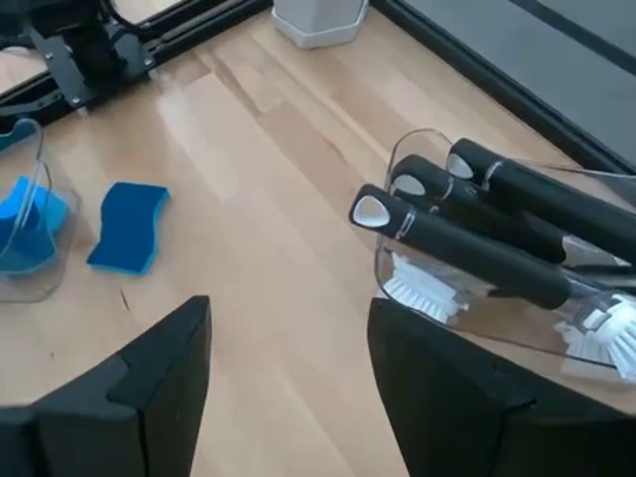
**Question:** To centre the blue sponge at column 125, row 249, which direction would be productive to pan, left or right?
**Answer:** left

**Question:** Suppose a fan blew on the blue sponge from the side that faces the centre of the picture. Which way would it get pushed, left or right?
**Answer:** left

